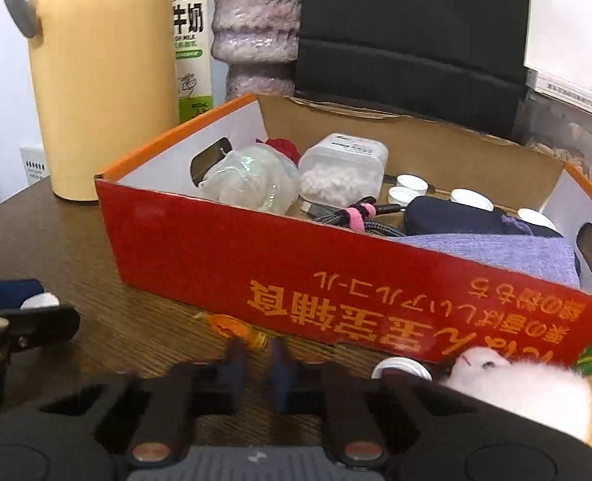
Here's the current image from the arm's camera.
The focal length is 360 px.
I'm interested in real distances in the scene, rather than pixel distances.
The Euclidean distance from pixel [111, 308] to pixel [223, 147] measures 158 millimetres.
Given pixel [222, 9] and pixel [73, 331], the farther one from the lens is pixel [222, 9].
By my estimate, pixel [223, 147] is 283 millimetres from the camera.
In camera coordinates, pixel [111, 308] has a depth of 184 millimetres.
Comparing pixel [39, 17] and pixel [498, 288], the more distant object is pixel [39, 17].
